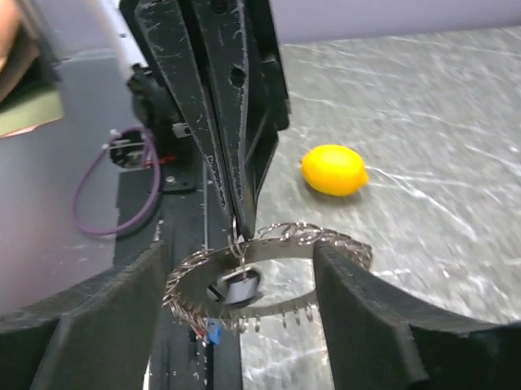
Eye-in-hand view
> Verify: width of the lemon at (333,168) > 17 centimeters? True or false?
False
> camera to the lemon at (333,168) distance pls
Its depth is about 46.9 centimeters.
